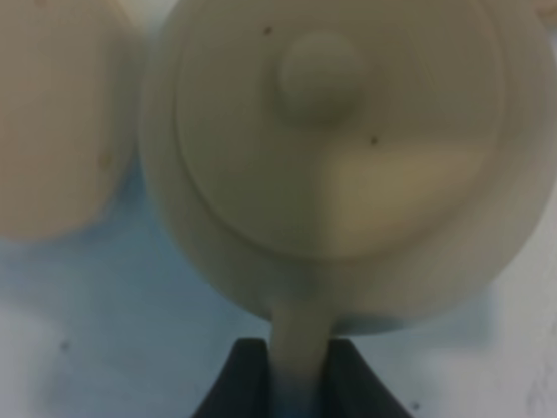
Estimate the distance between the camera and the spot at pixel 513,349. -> 20.8 centimetres
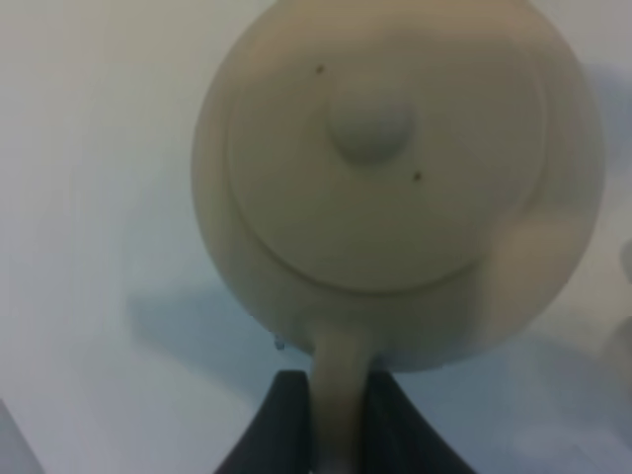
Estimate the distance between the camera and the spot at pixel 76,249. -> 29.8 centimetres
